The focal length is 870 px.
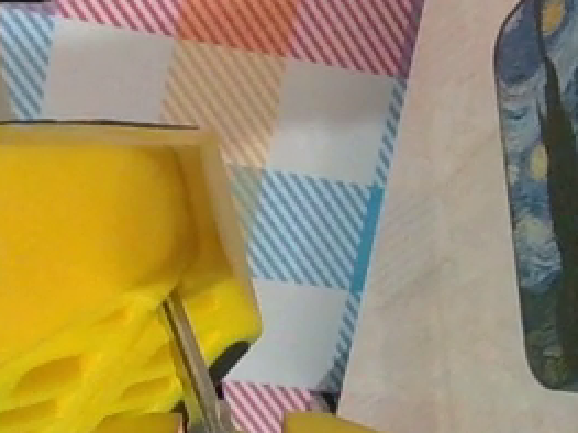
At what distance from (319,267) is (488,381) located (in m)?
0.268

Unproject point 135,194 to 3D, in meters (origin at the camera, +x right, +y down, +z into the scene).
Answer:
(-0.018, -0.003, 0.100)

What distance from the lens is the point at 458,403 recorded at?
474mm

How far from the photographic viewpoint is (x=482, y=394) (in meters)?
0.448

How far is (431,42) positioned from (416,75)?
1.11 inches

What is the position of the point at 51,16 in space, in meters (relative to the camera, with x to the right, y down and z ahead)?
(-0.172, -0.145, 0.604)

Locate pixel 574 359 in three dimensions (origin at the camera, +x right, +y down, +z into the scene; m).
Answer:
(0.076, 0.038, 0.244)

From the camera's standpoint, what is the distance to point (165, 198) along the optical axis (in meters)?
0.100

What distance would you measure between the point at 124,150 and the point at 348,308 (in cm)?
62.1

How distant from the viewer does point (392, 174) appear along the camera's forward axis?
0.611m

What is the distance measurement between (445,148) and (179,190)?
17.44 inches

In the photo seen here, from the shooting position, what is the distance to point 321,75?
65.7 cm

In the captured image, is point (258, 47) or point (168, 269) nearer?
point (168, 269)

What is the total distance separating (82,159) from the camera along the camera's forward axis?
10.1cm

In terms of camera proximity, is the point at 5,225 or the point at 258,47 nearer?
the point at 5,225

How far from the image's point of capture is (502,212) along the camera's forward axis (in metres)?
0.452

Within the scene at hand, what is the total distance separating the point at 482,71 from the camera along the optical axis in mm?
494

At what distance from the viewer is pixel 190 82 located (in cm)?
63.7

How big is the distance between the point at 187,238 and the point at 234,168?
564 mm

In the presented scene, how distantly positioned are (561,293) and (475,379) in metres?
0.213
